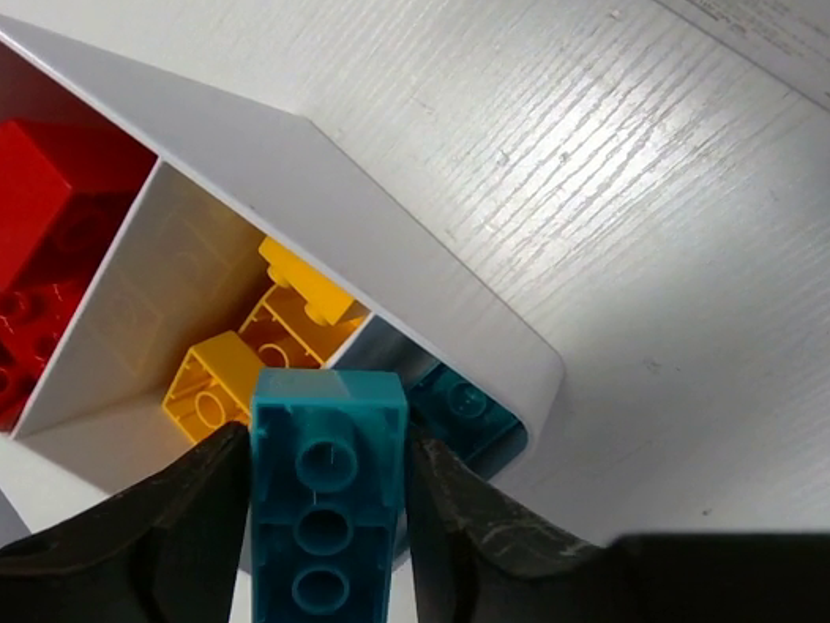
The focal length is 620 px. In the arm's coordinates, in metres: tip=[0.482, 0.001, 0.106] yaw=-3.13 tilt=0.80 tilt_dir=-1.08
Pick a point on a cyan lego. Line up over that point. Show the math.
Cyan lego: pixel (325, 426)
Spot straight below the gripper: (325, 438)
Gap right in the picture ≈ 0.007 m
Gap up in the picture ≈ 0.008 m
Picture right, in the arm's axes = (cos(yaw), sin(yaw)) = (cos(-3.13), sin(-3.13)) = (-1.000, -0.012)
Picture up, in the arm's axes = (-sin(yaw), cos(yaw)) = (0.012, -1.000)
Move = gap right · picture right + gap up · picture up = 0.007 · (-1.000, -0.012) + 0.008 · (0.012, -1.000) = (-0.007, -0.008) m
Target = tip + move = (0.482, 0.001) + (-0.007, -0.008) = (0.475, -0.007) m
Distance to move = √((-0.007)² + (-0.008)²) = 0.011 m
Lined up before the move (within 0.02 m)? 0.011 < 0.02, so yes
